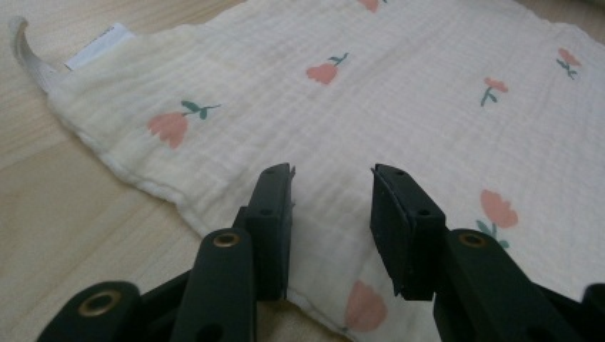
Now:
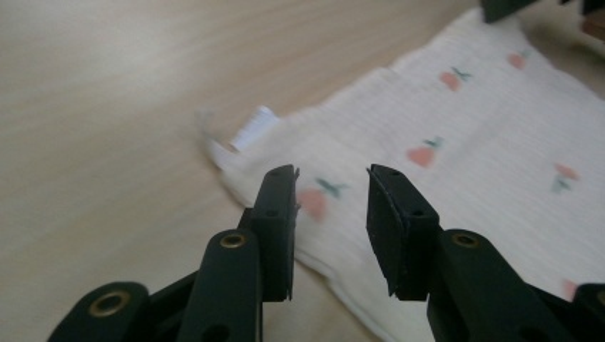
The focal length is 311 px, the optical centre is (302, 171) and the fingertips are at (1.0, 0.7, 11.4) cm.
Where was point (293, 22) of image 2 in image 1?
out of view
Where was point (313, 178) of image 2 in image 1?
[178, 101]
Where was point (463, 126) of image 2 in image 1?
[379, 43]
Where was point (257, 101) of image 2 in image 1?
[107, 15]
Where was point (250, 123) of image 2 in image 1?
[93, 39]
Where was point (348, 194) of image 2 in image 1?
[220, 114]
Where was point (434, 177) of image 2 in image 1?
[337, 93]
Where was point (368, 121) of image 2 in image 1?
[259, 39]
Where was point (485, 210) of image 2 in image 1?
[398, 125]
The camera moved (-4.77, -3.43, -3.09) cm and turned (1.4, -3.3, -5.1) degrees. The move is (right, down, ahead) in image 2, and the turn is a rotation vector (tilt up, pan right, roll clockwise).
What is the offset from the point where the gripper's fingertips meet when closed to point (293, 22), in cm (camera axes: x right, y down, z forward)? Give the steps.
Match in image 1: out of view, so can't triangulate
Estimated depth ≈ 24.0 cm
Right of the camera = (x - centre x) * depth / focal length = (293 - 302) * 24.0 / 311 = -0.7 cm
Down from the camera = (y - centre y) * depth / focal length = (22 - 171) * 24.0 / 311 = -11.5 cm
Offset = (right, down, depth) - fingertips = (-0.7, -11.5, 24.0) - (1.0, 0.7, 11.4) = (-1.7, -12.2, 12.6) cm
Between the fingers? no
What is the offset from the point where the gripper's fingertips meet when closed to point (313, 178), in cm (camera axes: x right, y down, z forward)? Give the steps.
Match in image 1: (178, 101)
Lens distortion: small
With the camera's turn undone = (178, 101) rotated by (-1.4, 3.3, 5.1) degrees = (205, 101)
Disparity in x = 205 - 313 = -108 px
Pixels from centre = 205 - 302 = -97 px
Depth = (focal length * move right - pixels from centre * move ahead) / disparity = (311 * (-4.77) - (-97) * (-3.09)) / (-108) = (-1483.47 - 299.73) / (-108) = -1783.2 / (-108) = 16.5 cm
Right of the camera = (x - centre x) * depth / focal length = (313 - 302) * 16.5 / 311 = 0.6 cm
Down from the camera = (y - centre y) * depth / focal length = (178 - 171) * 16.5 / 311 = 0.4 cm
Offset = (right, down, depth) - fingertips = (0.6, 0.4, 16.5) - (1.0, 0.7, 11.4) = (-0.4, -0.3, 5.1) cm
Between the fingers? no
